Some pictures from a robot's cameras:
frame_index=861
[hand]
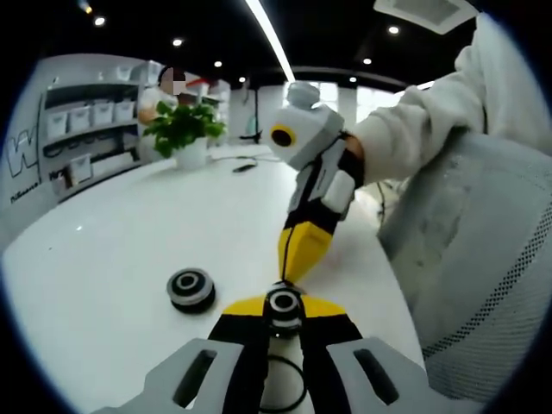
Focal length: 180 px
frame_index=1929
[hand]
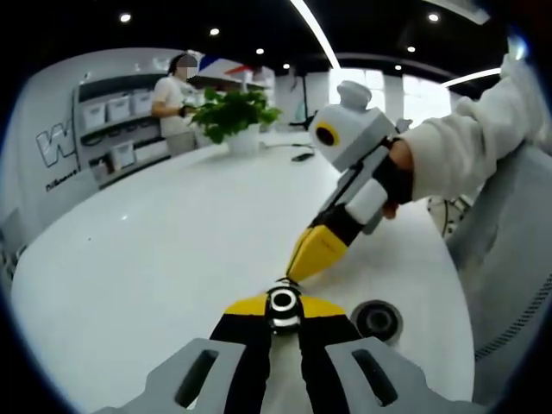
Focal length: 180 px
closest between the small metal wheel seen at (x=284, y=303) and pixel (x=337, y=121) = the small metal wheel seen at (x=284, y=303)
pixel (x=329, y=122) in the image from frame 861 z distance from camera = 15.7 cm
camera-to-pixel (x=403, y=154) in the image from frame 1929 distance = 13.7 cm
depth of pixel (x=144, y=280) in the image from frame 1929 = 15.6 cm
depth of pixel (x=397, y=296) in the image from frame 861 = 13.5 cm
